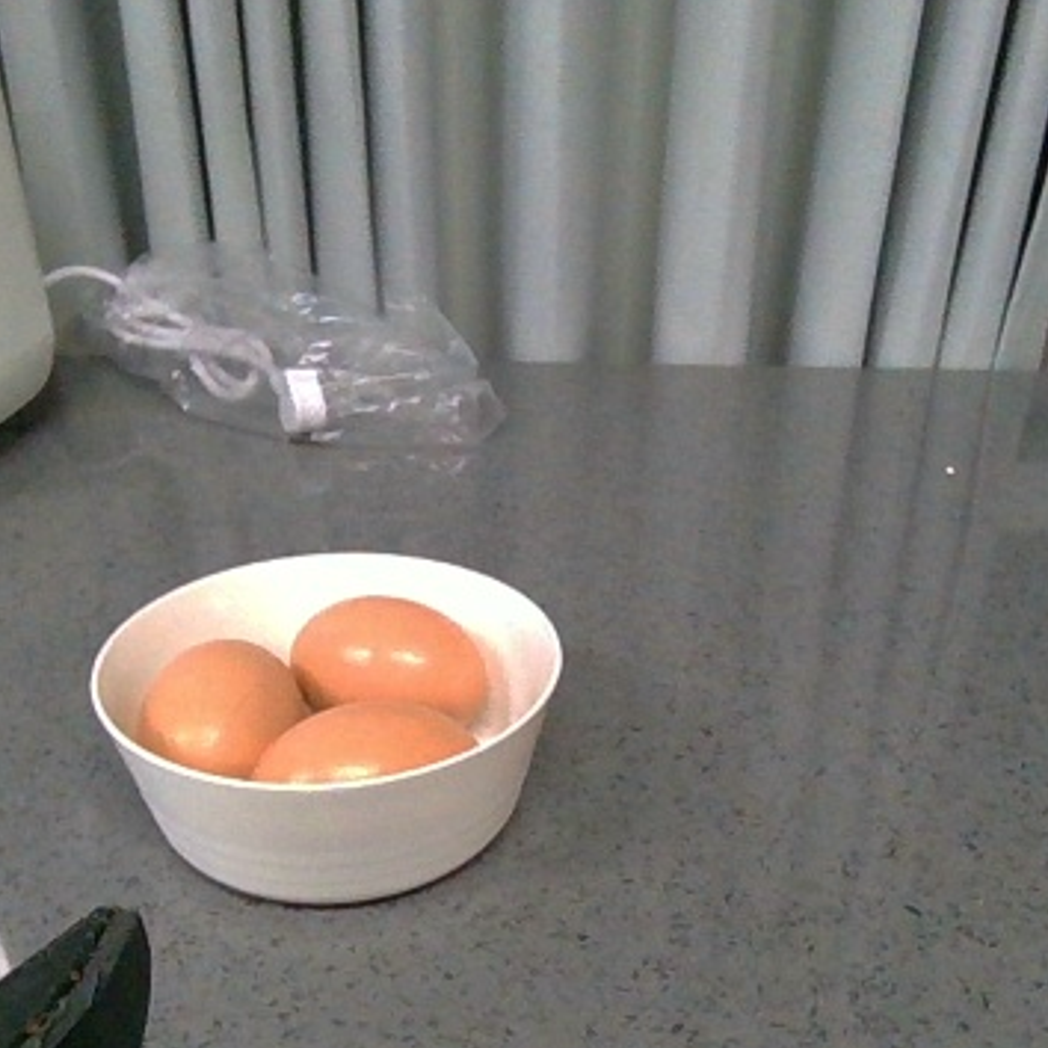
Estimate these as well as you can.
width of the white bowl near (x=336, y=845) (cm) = 11
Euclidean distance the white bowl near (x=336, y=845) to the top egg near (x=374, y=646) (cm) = 7
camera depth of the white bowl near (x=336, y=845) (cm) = 27
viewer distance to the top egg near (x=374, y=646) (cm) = 33
